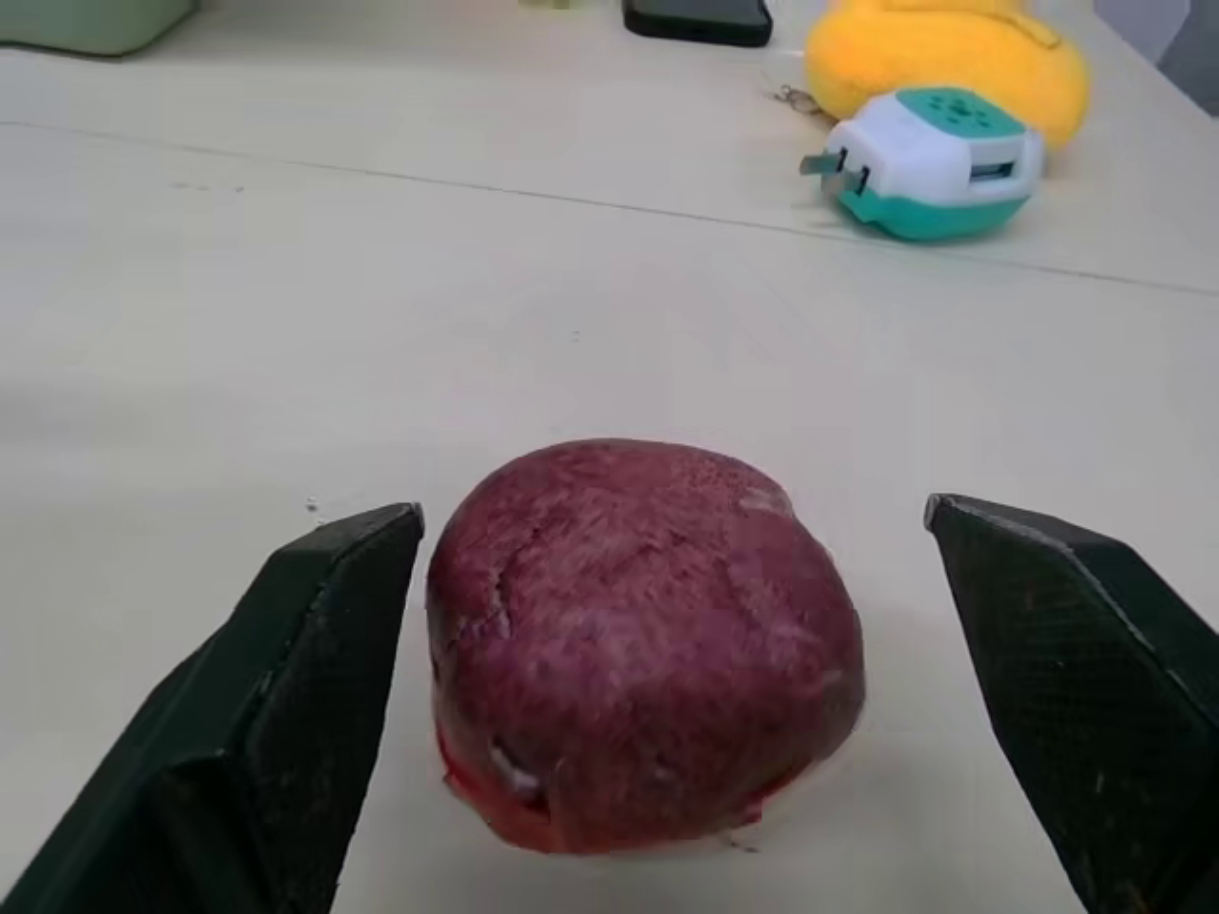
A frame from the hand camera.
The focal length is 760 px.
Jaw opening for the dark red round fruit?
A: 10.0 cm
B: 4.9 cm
B
